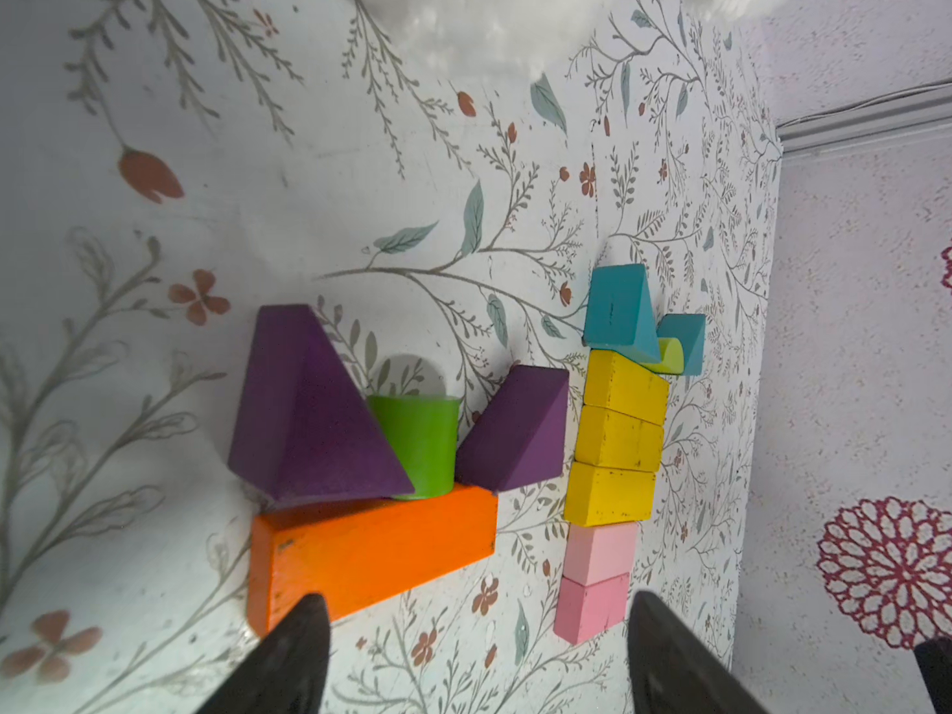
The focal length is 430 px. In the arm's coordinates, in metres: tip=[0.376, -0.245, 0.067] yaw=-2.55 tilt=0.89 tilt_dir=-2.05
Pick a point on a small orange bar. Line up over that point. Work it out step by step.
Small orange bar: pixel (357, 550)
Spot straight below the gripper: (377, 547)
Error right in the picture: about -0.006 m
Error up in the picture: about 0.002 m
Picture right, in the arm's axes = (cos(yaw), sin(yaw)) = (cos(-2.55), sin(-2.55)) = (-0.830, -0.558)
Picture up, in the arm's axes = (-sin(yaw), cos(yaw)) = (0.558, -0.830)
Move = error right * picture right + error up * picture up = -0.006 * (-0.830, -0.558) + 0.002 * (0.558, -0.830) = (0.006, 0.002) m
New position = tip + move = (0.376, -0.245) + (0.006, 0.002) = (0.382, -0.243) m
Length of the move = sqrt(0.006^2 + 0.002^2) = 0.006 m
Lined up to begin with (within 0.02 m)? 0.006 < 0.02, so yes
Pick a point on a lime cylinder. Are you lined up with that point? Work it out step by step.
Lime cylinder: pixel (435, 431)
Spot straight below the gripper: (377, 547)
Error right in the picture: about 0.021 m
Error up in the picture: about 0.028 m
Picture right, in the arm's axes = (cos(yaw), sin(yaw)) = (cos(-2.55), sin(-2.55)) = (-0.830, -0.558)
Picture up, in the arm's axes = (-sin(yaw), cos(yaw)) = (0.558, -0.830)
Move = error right * picture right + error up * picture up = 0.021 * (-0.830, -0.558) + 0.028 * (0.558, -0.830) = (-0.002, -0.035) m
New position = tip + move = (0.376, -0.245) + (-0.002, -0.035) = (0.374, -0.280) m
Length of the move = sqrt((-0.002)^2 + (-0.035)^2) = 0.035 m
Lined up (within 0.02 m)? 0.035 >= 0.02, so no
